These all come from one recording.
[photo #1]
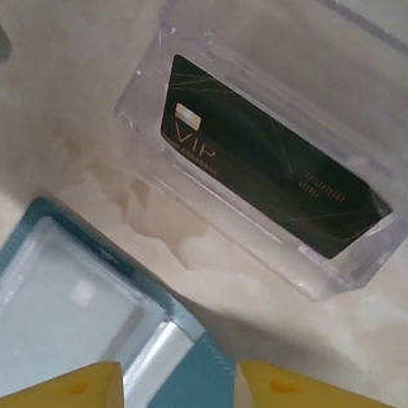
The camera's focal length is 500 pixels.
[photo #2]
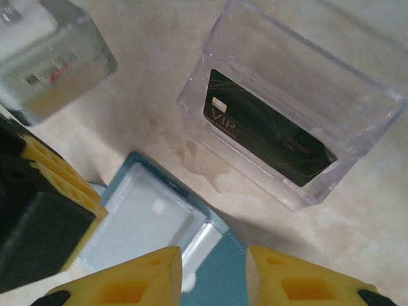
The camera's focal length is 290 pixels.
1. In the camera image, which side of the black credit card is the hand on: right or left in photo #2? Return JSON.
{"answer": "left"}
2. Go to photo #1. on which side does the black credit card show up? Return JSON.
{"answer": "right"}
